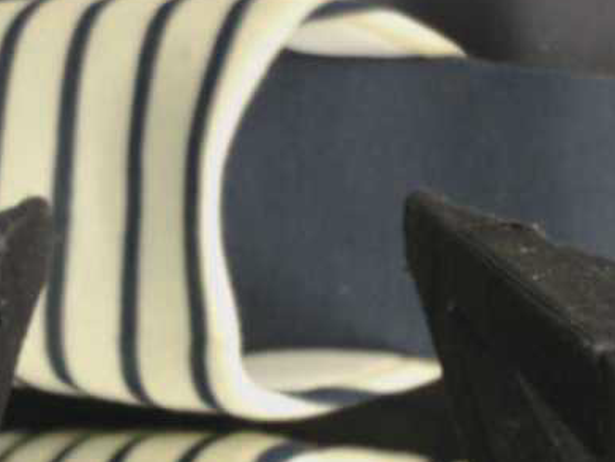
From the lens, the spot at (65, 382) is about 9.7 inches away.
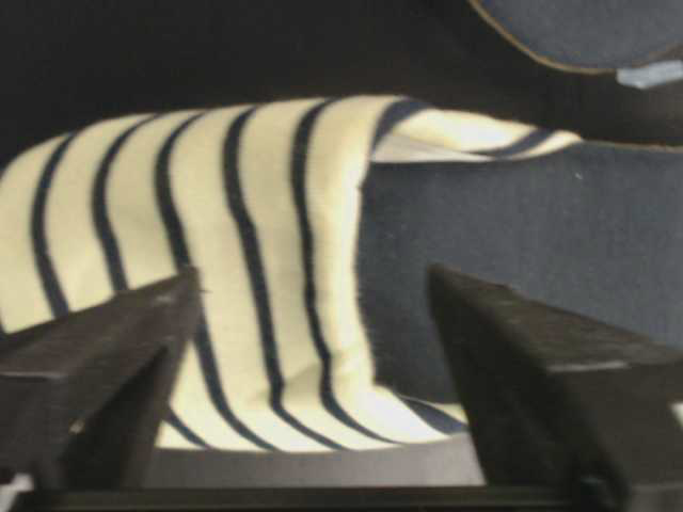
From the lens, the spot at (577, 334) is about 4.0 inches away.
